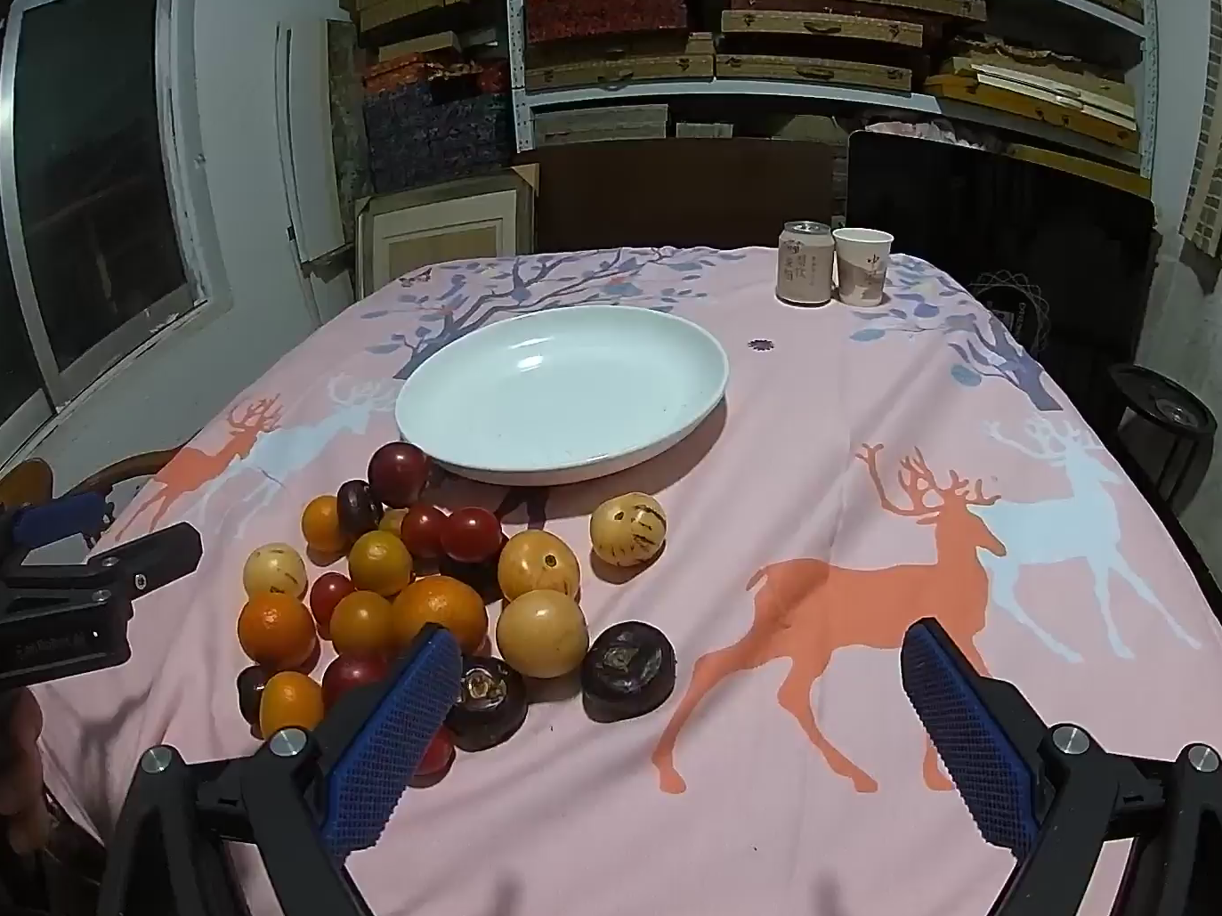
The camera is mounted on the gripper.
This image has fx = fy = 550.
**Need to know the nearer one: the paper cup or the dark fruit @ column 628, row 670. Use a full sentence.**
Between the paper cup and the dark fruit @ column 628, row 670, the one more in the foreground is the dark fruit.

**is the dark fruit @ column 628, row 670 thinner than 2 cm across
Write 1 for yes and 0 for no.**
0

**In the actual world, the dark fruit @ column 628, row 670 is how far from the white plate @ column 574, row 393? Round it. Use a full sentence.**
The Euclidean distance from the dark fruit @ column 628, row 670 to the white plate @ column 574, row 393 measures 27 cm.

